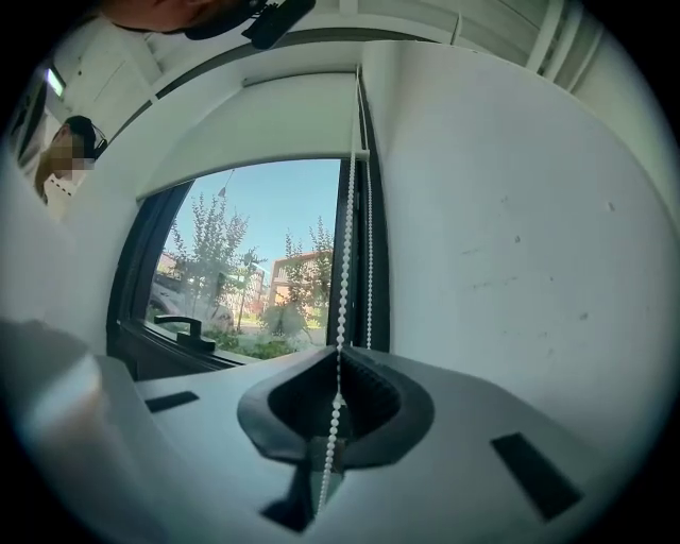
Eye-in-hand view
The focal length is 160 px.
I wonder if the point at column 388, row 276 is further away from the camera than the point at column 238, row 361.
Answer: no
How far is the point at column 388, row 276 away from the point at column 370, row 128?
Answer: about 386 mm
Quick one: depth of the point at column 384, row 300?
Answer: about 209 mm
